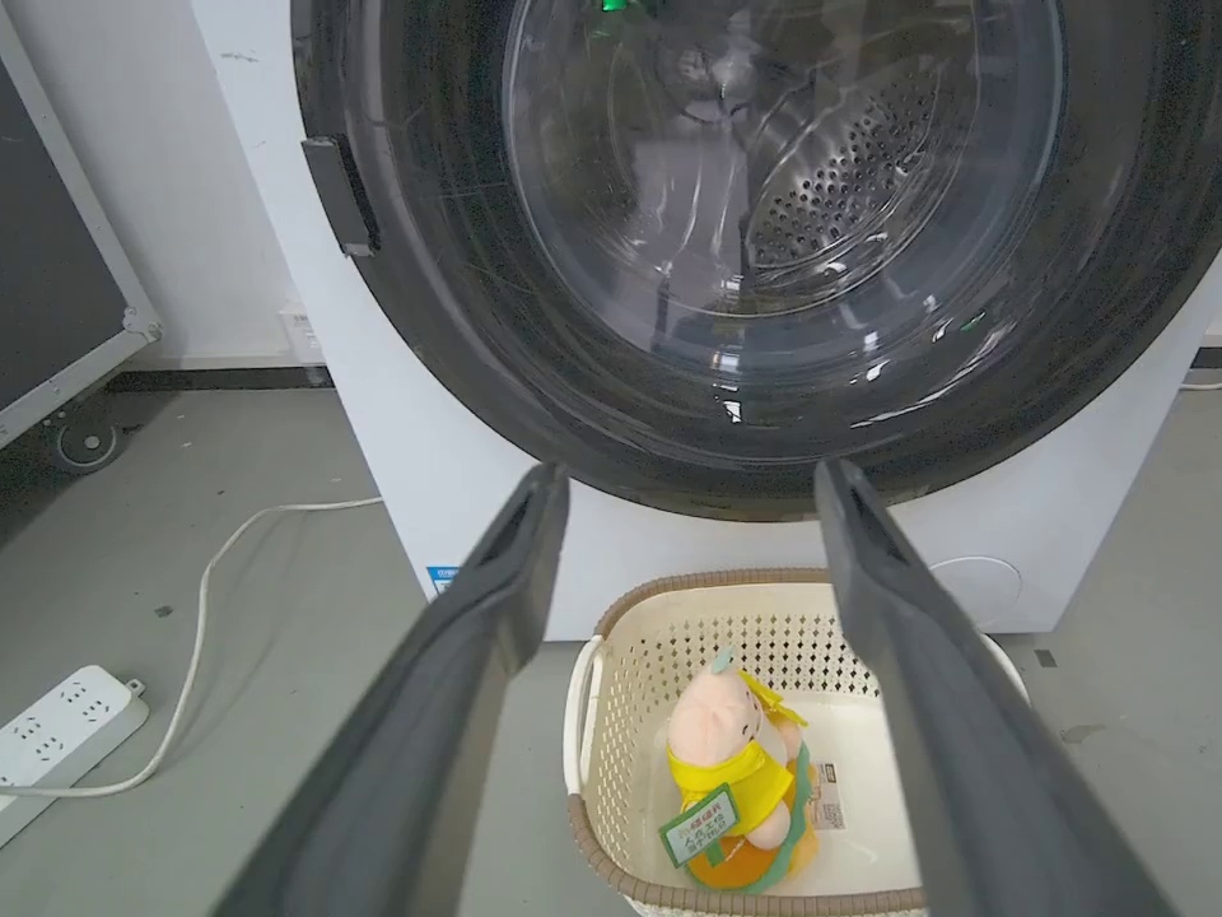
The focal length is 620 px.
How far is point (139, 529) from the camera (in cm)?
83.6
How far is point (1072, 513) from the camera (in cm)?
50.7
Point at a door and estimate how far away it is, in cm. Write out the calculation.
Pixel: (471, 333)
Endpoints: (354, 261), (1221, 261)
Apparent size = 1221 - 354 = 867 px
Actual size: about 47.9 cm
Depth = focal length * actual size / apparent size = 620 * 47.9 / 867 = 34.3 cm
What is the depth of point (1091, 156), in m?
0.32
